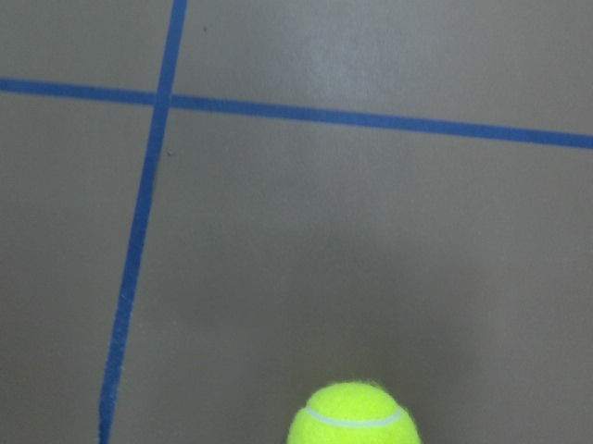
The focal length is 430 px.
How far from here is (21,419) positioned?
0.844 ft

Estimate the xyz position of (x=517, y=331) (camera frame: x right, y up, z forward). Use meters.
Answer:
(0.142, -0.072, 0.275)

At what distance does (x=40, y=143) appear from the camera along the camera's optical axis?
0.938 ft

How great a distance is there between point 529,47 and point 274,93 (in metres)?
0.187

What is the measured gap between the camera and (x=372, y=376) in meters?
0.267

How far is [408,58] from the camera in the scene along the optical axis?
0.996 ft

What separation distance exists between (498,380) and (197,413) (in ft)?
0.618

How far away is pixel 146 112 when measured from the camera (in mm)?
292

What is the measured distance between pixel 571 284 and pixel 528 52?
0.166 m

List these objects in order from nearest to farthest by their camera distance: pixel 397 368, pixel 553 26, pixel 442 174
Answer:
1. pixel 397 368
2. pixel 442 174
3. pixel 553 26

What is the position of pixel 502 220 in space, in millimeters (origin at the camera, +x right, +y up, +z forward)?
(138, 0, 286)

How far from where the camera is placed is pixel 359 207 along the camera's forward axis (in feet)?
0.936

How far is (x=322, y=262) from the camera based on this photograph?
0.279m

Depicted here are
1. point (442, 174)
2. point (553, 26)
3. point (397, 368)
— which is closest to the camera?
point (397, 368)

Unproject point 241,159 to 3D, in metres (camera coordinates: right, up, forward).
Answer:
(-0.037, 0.041, 0.288)

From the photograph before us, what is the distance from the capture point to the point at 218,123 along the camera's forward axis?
11.49 inches

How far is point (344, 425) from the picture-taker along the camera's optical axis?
20.9cm

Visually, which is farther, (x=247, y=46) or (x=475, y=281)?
(x=247, y=46)

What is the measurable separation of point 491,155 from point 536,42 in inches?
3.76

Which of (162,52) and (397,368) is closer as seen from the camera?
(397,368)

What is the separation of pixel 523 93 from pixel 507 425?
22.2 centimetres

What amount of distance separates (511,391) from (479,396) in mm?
21

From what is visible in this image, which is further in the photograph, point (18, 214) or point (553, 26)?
point (553, 26)
